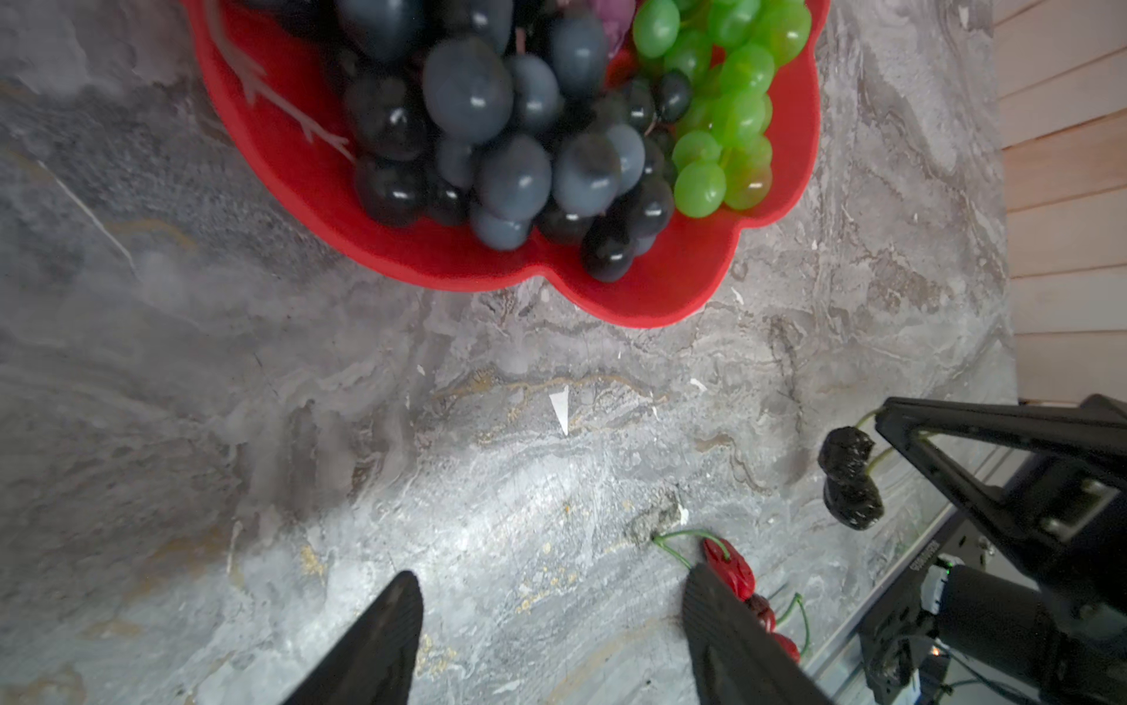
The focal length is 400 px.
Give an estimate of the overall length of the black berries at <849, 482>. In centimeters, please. around 5.3 cm
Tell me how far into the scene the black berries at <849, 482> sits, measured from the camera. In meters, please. around 0.211 m
